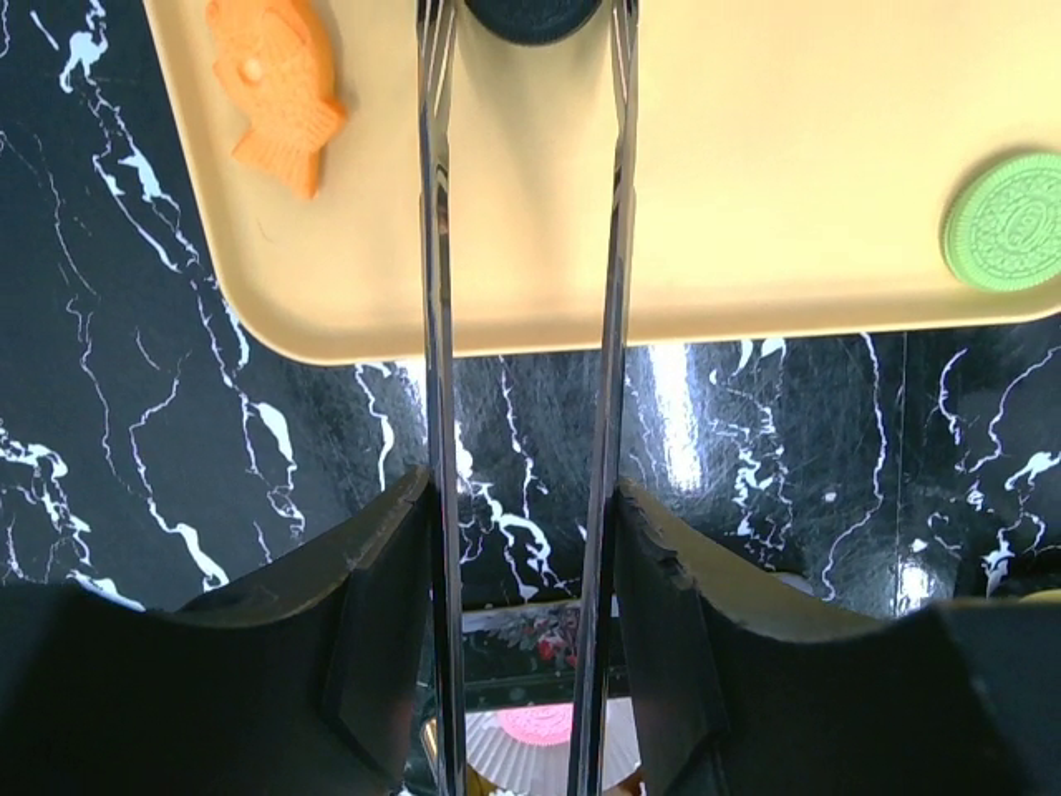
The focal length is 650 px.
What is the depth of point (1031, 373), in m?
0.243
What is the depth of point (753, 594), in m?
0.080
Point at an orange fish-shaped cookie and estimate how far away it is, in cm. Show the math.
Position in the image: (274, 67)
Edges: (235, 104), (334, 83)
Size in pixels = √((334 - 235)² + (104 - 83)²) = 101 px
Real size ≈ 3.1 cm
Depth = focal length × real size / size in pixels = 650 × 3.1 / 101 = 20.0 cm
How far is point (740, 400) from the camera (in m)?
0.250
